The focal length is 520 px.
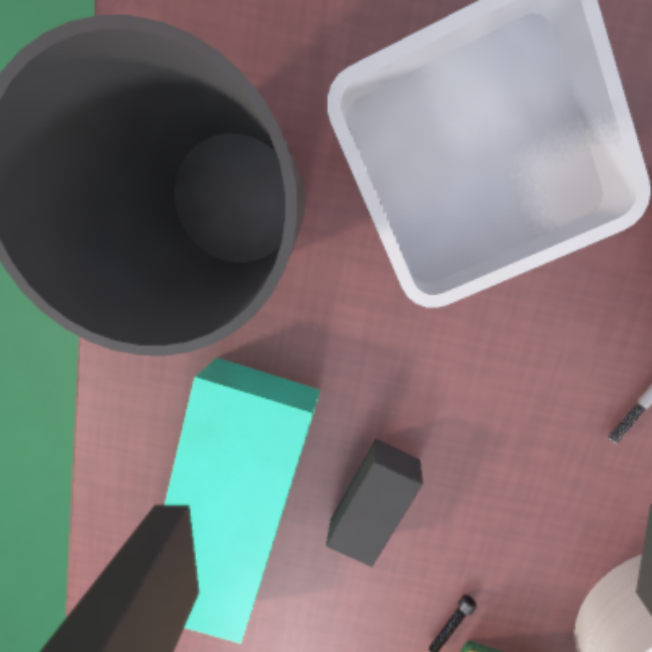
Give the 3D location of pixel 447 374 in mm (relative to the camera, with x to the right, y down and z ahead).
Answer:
(58, 23, 245)

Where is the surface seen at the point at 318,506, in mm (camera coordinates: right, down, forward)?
(-4, 94, 269)

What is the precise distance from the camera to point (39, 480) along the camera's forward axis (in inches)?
41.47

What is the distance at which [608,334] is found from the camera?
232mm

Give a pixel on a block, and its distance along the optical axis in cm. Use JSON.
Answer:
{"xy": [374, 502], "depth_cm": 23.8}

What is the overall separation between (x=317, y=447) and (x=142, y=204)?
0.444ft

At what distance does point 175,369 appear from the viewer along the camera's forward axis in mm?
260

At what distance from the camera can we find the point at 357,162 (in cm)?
19.5

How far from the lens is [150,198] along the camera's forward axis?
0.22 metres

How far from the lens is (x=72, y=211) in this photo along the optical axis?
178mm

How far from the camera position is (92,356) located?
0.865 ft

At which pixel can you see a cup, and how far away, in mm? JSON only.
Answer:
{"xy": [136, 185], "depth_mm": 209}

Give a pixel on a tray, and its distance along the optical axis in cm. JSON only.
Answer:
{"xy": [493, 137], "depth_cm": 21.6}

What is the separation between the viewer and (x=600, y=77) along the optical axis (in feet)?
0.59

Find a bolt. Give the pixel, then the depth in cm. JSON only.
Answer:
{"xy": [644, 401], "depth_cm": 22.9}
